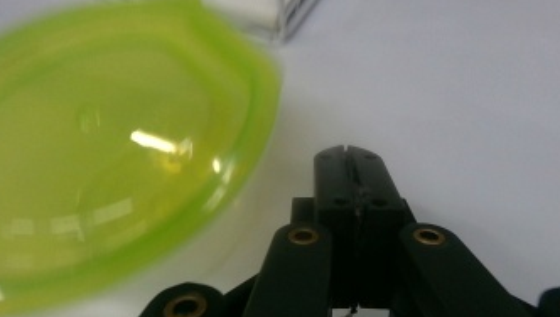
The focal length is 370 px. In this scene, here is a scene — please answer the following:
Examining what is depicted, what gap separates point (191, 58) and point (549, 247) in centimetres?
17.0

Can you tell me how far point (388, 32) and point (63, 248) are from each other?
7.36 inches

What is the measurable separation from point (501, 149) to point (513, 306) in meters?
0.130

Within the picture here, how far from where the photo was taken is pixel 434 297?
56mm

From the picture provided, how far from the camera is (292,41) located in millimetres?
210

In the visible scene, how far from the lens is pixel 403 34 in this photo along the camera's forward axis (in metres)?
0.206

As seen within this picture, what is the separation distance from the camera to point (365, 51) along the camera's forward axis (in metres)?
0.202

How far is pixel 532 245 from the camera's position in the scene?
0.135 meters

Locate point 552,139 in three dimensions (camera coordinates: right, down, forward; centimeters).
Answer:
(12.7, -0.9, 16.0)

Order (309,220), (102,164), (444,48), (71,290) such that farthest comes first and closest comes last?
(444,48)
(102,164)
(71,290)
(309,220)

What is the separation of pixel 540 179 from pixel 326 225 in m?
0.125

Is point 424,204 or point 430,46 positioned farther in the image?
point 430,46

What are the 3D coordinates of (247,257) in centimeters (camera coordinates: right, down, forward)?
(-1.2, 3.8, 14.1)

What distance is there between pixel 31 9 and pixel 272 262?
272mm

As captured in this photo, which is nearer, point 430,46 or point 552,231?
point 552,231

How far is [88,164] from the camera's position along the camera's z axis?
0.146 metres

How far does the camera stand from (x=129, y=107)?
0.531ft

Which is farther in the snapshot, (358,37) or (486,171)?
(358,37)

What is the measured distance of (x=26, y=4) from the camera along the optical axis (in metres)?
0.255

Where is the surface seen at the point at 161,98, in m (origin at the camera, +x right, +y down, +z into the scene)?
(-0.051, -0.026, 0.162)

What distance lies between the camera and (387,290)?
0.076m

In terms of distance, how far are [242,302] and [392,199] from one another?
38mm

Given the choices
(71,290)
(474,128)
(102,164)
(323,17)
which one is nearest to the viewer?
(71,290)
